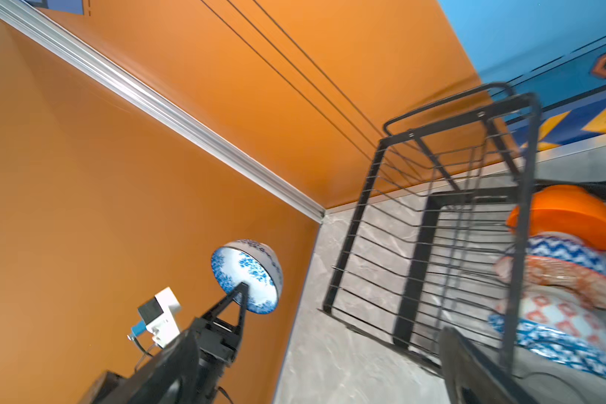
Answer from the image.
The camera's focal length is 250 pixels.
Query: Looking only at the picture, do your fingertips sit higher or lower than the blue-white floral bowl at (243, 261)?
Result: In the picture, the fingertips appear lower than the blue-white floral bowl at (243, 261).
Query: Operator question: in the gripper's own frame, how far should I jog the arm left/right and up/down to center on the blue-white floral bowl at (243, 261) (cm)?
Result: It's 10.7cm to the left and 15.8cm down in the gripper's frame.
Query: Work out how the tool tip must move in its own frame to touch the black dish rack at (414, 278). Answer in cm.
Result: Using the gripper's own axes, the move from the fingertips to the black dish rack at (414, 278) is 18.3cm to the right, 24.5cm down and 28.8cm forward.
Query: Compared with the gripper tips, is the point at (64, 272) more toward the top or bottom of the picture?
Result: The point at (64, 272) is closer to the top edge than the gripper tips.
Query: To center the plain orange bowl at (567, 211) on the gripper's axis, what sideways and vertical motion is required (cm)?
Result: To center the plain orange bowl at (567, 211) on the tool axis, the gripper moves 31.1cm to the right and 6.5cm down.
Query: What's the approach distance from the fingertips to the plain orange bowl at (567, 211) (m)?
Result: Roughly 0.203m.
